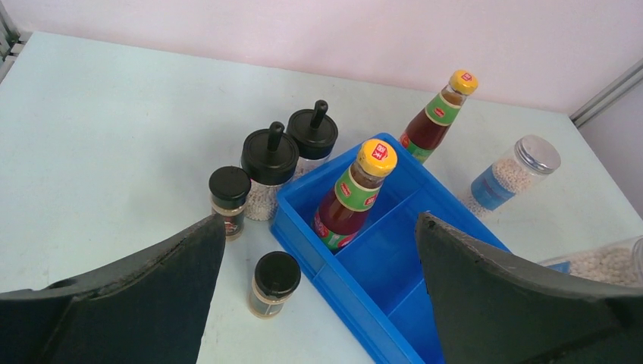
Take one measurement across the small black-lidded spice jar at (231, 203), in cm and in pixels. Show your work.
Physical size ≈ 3.4 cm
Edge pixels: (211, 203), (246, 203)
Size in the image = 246 - 211 = 35 px
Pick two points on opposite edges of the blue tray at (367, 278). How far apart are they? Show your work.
Physical size ≈ 20.7 cm
Edge pixels: (331, 306), (446, 190)
Size in the image = √((446 - 331)² + (306 - 190)²) = 163 px
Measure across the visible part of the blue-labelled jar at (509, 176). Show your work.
Physical size ≈ 5.4 cm
Edge pixels: (496, 161), (523, 191)
Size in the image = √((523 - 496)² + (191 - 161)²) = 40 px
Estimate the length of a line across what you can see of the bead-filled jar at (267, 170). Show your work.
Physical size ≈ 5.6 cm
Edge pixels: (241, 166), (292, 175)
Size in the image = √((292 - 241)² + (175 - 166)²) = 52 px
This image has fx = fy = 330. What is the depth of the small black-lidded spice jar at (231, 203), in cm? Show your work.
Distance = focal length × physical size / size in the image = 330 × 3.4 / 35 = 32.1 cm
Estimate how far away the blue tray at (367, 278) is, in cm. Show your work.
Distance = focal length × physical size / size in the image = 330 × 20.7 / 163 = 41.9 cm
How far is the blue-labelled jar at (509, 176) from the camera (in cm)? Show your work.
Distance = focal length × physical size / size in the image = 330 × 5.4 / 40 = 44.6 cm
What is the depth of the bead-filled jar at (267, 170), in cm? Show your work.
Distance = focal length × physical size / size in the image = 330 × 5.6 / 52 = 35.5 cm
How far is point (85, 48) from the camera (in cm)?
50.7
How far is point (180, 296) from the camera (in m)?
0.103
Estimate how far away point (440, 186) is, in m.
0.427
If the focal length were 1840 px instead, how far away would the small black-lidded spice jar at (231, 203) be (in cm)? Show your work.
Distance = focal length × physical size / size in the image = 1840 × 3.4 / 35 = 178.7 cm
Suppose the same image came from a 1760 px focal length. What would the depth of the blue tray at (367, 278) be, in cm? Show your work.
Distance = focal length × physical size / size in the image = 1760 × 20.7 / 163 = 223.5 cm
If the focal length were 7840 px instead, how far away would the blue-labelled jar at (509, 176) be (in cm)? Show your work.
Distance = focal length × physical size / size in the image = 7840 × 5.4 / 40 = 1058.4 cm
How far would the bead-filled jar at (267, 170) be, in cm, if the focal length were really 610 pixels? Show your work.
Distance = focal length × physical size / size in the image = 610 × 5.6 / 52 = 65.7 cm
